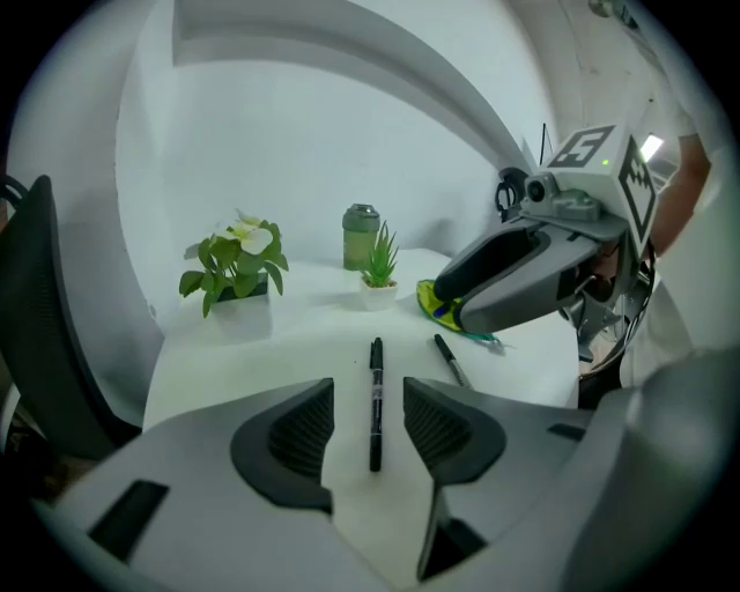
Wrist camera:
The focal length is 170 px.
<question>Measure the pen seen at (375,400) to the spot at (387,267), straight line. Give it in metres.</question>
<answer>0.177 m</answer>
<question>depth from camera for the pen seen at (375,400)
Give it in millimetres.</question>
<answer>143 mm</answer>
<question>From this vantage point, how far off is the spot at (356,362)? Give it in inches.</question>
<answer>7.4 in</answer>
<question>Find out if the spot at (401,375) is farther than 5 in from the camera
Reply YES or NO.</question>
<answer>YES</answer>
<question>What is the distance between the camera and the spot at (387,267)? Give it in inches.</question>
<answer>10.0 in</answer>
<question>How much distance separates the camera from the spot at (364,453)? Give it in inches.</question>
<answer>4.2 in</answer>
